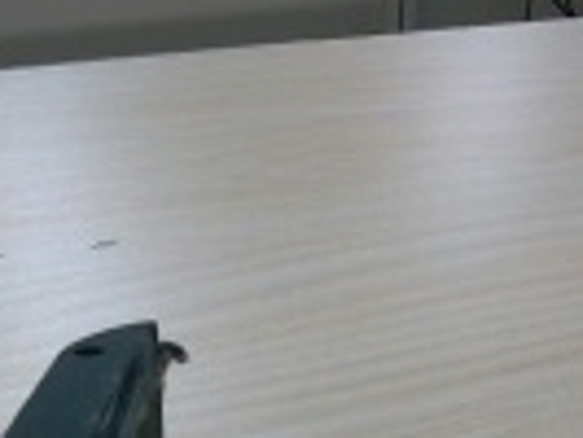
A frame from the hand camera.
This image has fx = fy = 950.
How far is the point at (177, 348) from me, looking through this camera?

22.6 centimetres

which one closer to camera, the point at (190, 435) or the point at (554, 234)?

the point at (190, 435)

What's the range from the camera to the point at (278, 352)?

24.3 centimetres

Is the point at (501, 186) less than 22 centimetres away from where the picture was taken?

no

